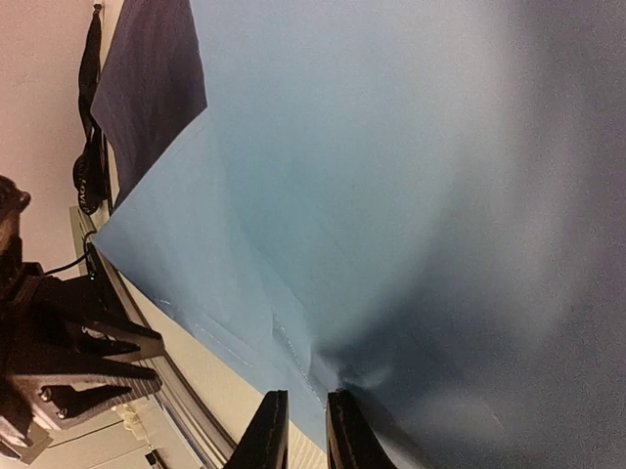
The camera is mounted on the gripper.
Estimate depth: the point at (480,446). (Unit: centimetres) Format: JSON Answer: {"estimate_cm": 8.5}
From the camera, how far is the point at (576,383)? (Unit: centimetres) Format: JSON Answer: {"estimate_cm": 6.3}
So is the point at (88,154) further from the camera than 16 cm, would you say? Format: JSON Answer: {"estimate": true}
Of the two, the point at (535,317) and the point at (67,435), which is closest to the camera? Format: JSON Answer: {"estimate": "point at (535,317)"}
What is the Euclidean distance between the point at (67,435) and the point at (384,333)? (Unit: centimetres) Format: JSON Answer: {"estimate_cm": 96.8}
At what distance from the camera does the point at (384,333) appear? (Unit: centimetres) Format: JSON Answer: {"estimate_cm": 10.3}
